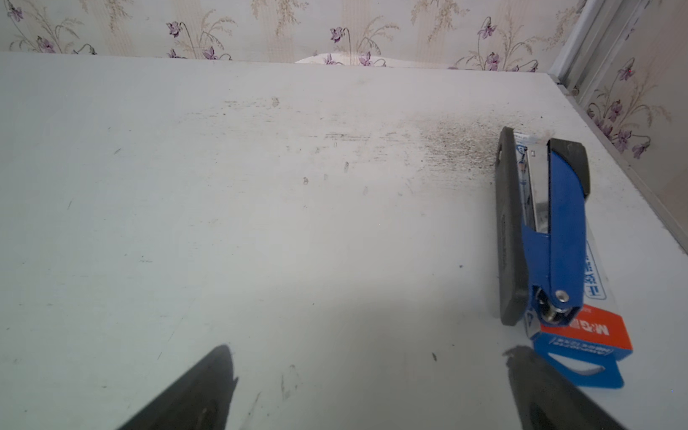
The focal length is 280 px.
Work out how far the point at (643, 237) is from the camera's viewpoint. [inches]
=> 7.9 in.
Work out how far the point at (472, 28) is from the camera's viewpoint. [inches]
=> 14.6 in.
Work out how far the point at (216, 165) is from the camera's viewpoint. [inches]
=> 10.7 in.
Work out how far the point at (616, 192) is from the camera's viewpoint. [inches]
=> 9.0 in.
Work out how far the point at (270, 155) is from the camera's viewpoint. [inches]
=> 10.9 in.
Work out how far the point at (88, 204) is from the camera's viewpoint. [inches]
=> 9.8 in.
